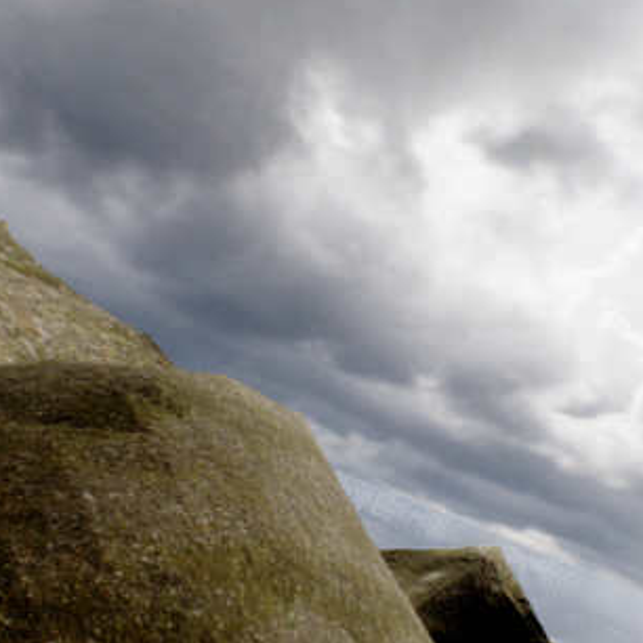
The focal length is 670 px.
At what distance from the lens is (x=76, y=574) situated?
6360 mm

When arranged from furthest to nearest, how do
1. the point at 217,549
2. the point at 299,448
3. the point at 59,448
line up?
1. the point at 299,448
2. the point at 59,448
3. the point at 217,549

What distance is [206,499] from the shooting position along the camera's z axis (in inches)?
322

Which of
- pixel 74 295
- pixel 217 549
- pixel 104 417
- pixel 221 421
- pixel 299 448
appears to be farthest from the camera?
pixel 74 295

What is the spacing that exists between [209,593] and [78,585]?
1.33 metres

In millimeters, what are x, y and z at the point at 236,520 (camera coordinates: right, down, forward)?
(-1035, 2504, 8190)

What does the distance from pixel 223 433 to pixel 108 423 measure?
165cm

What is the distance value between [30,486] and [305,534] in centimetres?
360

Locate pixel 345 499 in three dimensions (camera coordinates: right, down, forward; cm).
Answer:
(46, 329, 1192)

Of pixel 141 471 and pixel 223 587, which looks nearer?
pixel 223 587

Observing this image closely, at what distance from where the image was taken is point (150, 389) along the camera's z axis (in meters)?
10.0

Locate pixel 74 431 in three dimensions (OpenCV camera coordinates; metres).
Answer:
(-3.10, 1.46, 8.62)

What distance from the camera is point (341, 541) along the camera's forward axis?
1001 centimetres

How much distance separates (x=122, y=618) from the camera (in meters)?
6.13

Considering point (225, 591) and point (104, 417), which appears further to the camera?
point (104, 417)

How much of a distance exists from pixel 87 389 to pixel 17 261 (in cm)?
5486

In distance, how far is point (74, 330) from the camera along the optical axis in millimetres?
41609

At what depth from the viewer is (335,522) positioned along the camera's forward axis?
34.4 feet

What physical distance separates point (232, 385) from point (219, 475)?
300 centimetres

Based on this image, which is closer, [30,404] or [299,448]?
[30,404]

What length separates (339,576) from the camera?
29.0ft

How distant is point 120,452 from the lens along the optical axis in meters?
8.30

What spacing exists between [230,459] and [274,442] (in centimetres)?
173
